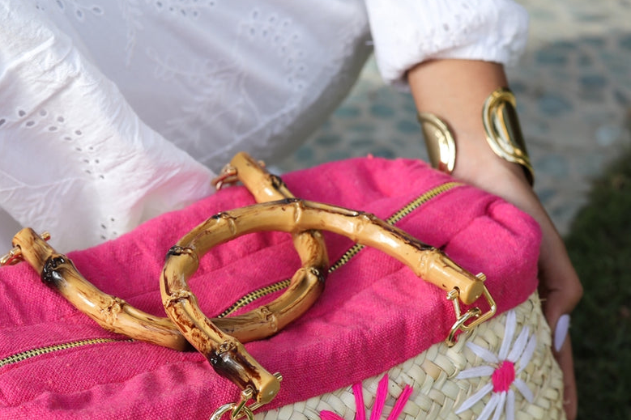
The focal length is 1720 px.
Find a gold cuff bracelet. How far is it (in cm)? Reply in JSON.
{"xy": [494, 134], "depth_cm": 102.7}
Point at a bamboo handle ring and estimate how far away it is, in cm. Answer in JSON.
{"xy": [287, 220], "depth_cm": 91.8}
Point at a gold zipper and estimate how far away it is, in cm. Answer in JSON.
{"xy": [36, 351], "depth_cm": 84.1}
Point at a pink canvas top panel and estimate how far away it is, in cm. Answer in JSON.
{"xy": [172, 382], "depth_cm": 82.8}
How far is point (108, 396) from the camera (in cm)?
82.0
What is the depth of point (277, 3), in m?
1.074
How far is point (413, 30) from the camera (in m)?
1.047
